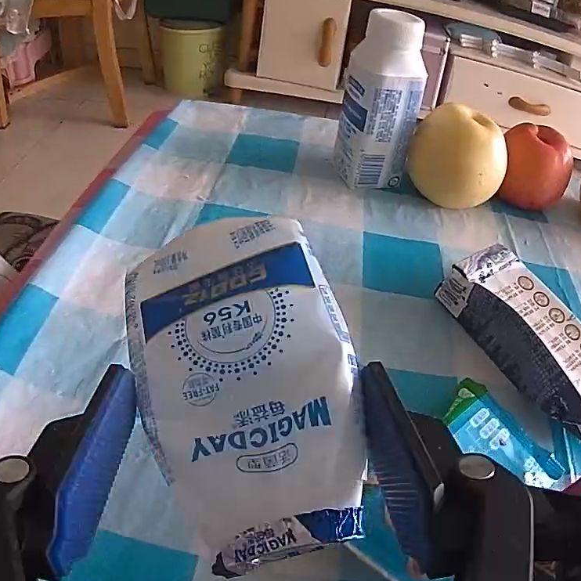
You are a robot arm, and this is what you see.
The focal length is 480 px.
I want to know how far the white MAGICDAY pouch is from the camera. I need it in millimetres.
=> Around 110 millimetres.
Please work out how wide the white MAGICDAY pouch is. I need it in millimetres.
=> Around 54 millimetres.
